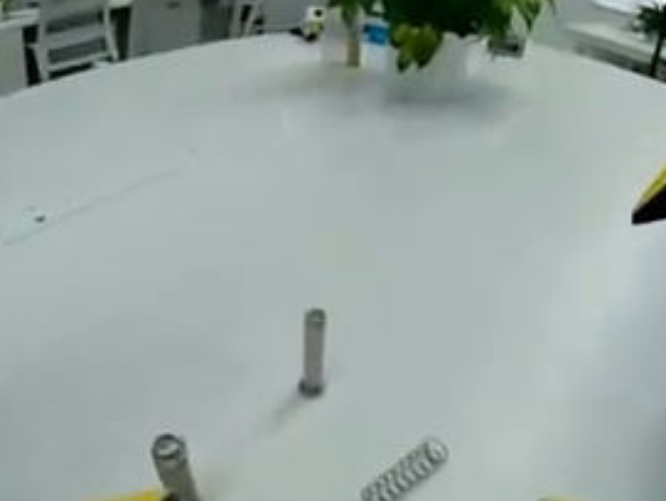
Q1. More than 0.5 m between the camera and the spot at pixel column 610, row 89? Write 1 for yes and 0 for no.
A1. 1

